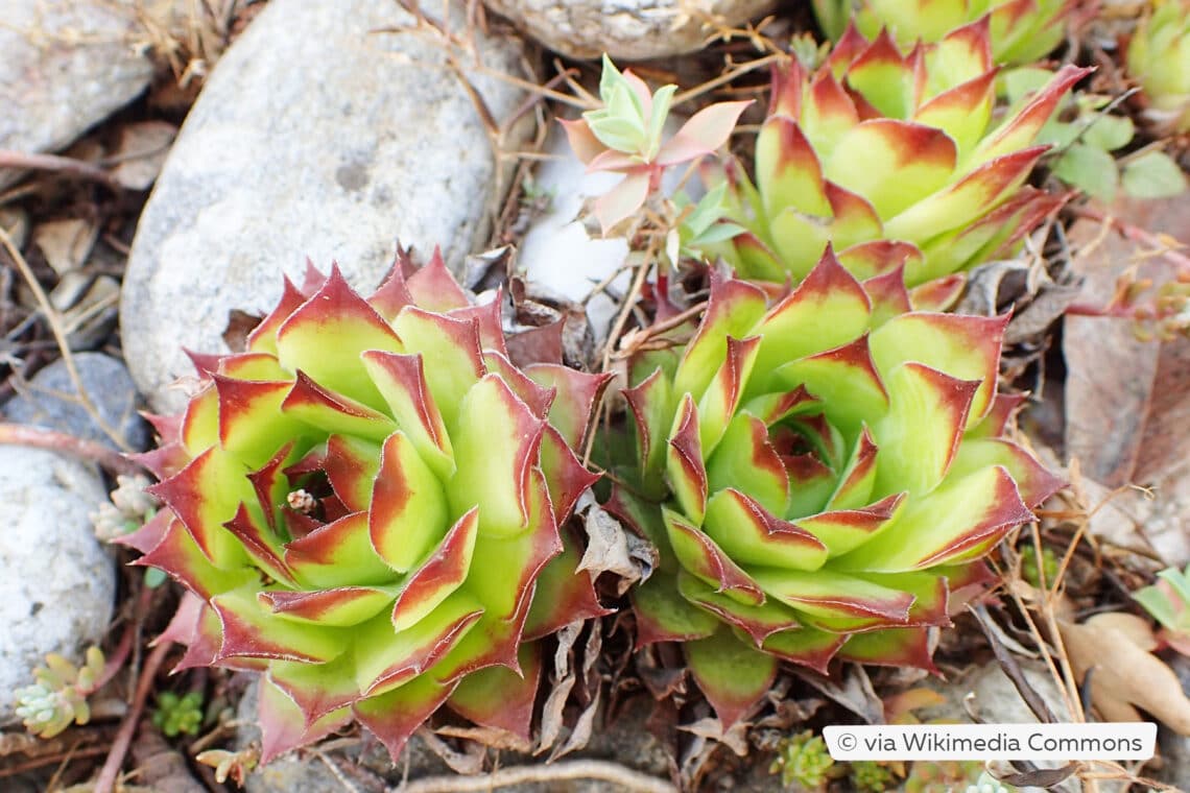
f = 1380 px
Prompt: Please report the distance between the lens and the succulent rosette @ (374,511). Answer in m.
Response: Somewhere near 0.201m.

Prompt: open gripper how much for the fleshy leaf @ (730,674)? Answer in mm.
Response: About 15mm, judging by the image.

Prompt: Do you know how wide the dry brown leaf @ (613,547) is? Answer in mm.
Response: Around 11mm, I'd say.

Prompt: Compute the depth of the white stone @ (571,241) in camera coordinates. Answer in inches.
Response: About 11.7in from the camera.

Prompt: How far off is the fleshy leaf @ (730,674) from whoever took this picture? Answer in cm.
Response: Somewhere near 23.6cm.

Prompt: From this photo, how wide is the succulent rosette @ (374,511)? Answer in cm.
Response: My estimate is 7.1cm.

